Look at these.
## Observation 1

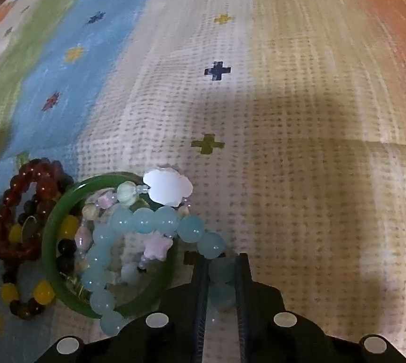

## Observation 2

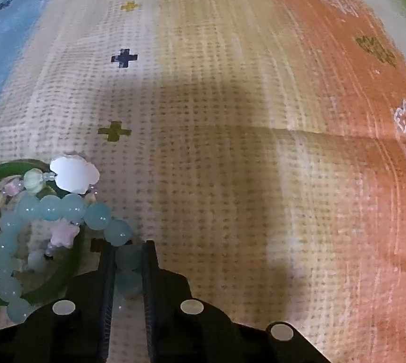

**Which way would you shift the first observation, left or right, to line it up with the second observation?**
left

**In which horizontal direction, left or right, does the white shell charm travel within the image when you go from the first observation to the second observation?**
left

